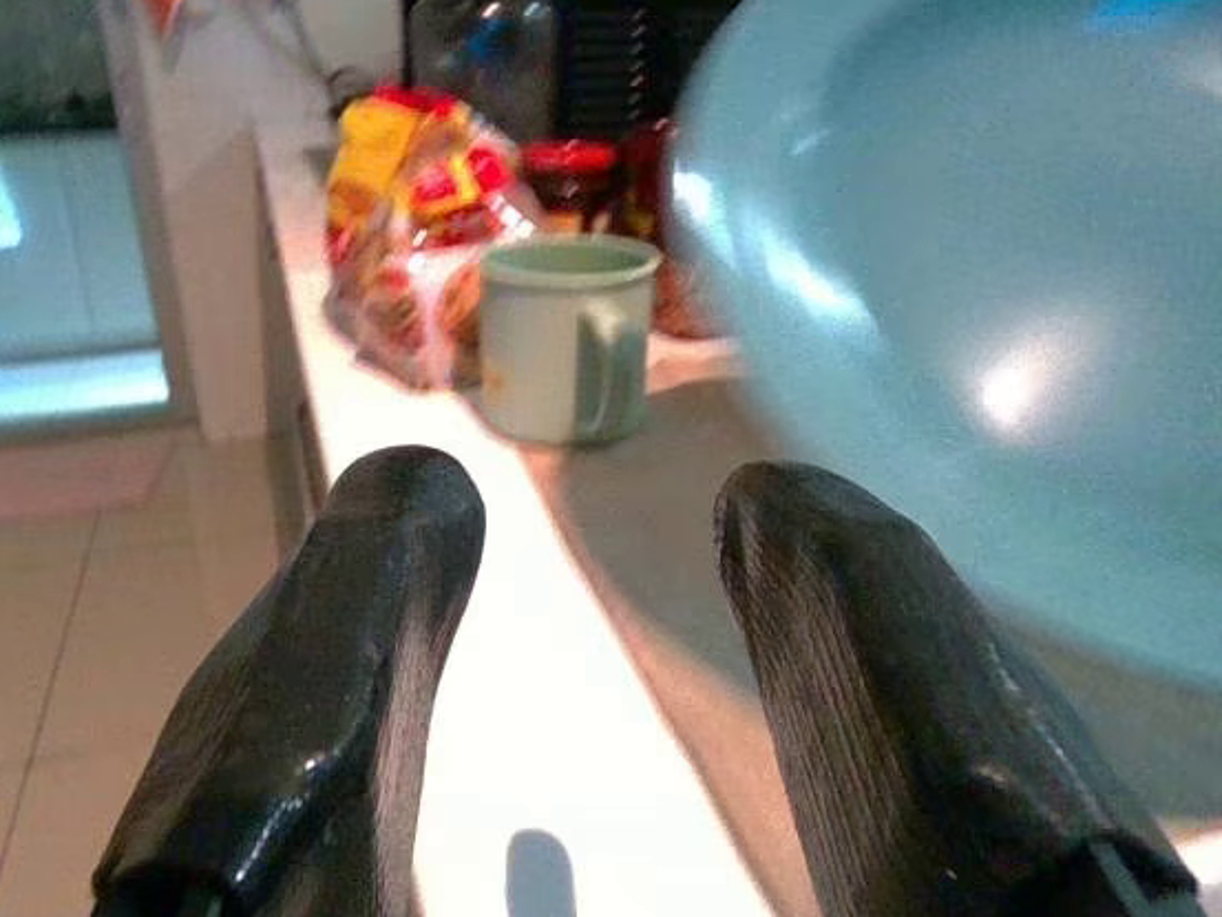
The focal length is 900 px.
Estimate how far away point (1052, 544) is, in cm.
16.7
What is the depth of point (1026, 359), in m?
0.197
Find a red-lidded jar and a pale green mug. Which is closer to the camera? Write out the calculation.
Red-lidded jar: at (564, 180), depth ≈ 52.4 cm
Pale green mug: at (564, 336), depth ≈ 37.0 cm
Depths: 37.0 < 52.4
Closer to the camera: pale green mug
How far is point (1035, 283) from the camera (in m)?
0.204
